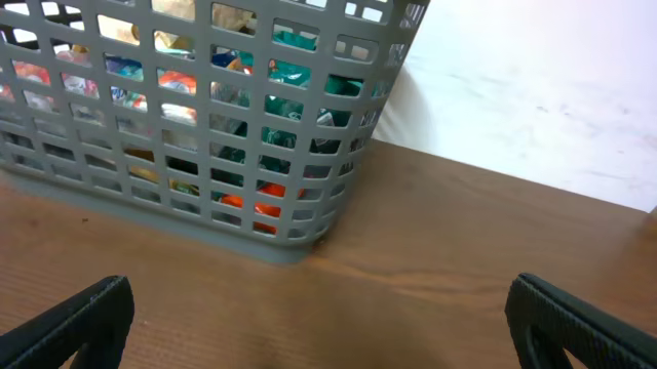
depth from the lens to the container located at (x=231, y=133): 9.5 inches.
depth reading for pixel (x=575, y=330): 2.7 inches.
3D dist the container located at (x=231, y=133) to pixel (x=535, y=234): 17.3 inches.
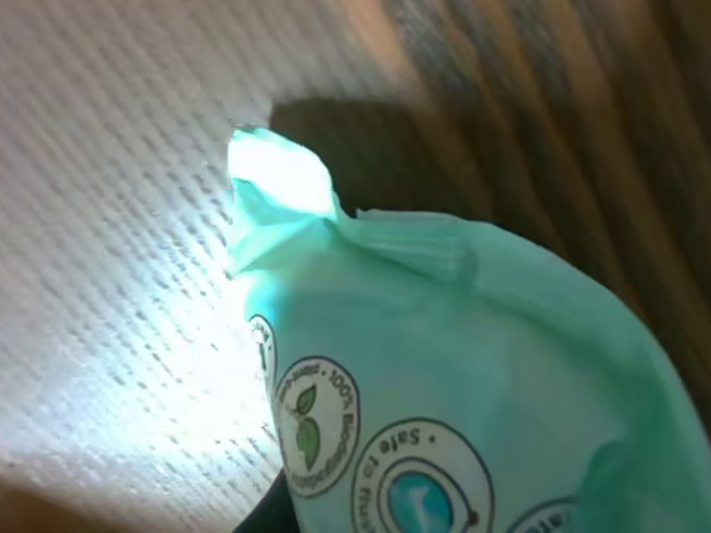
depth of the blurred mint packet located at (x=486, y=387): 2.3 inches.
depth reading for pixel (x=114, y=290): 3.9 inches.
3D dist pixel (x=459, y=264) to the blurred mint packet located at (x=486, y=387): 0.7 inches.
